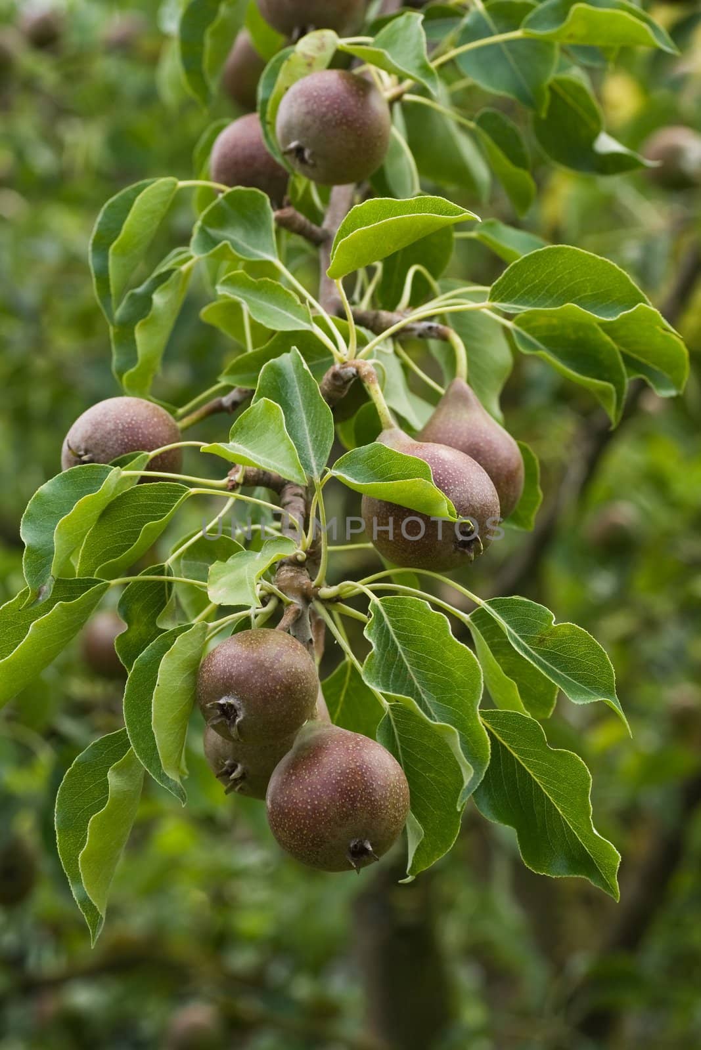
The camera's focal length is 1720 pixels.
depth at the unripe pear at (336, 799): 48 centimetres
sensor-to-green leaf at (110, 823) distance: 50 centimetres
the pear stem at (375, 394) distance from viewpoint: 52 centimetres
the point at (600, 678) depth: 50 centimetres
camera range to the point at (266, 450): 49 centimetres
the point at (521, 771) depth: 52 centimetres
estimated depth of the point at (89, 499): 50 centimetres
the green leaf at (110, 823) / the unripe pear at (336, 799) distance: 7 centimetres
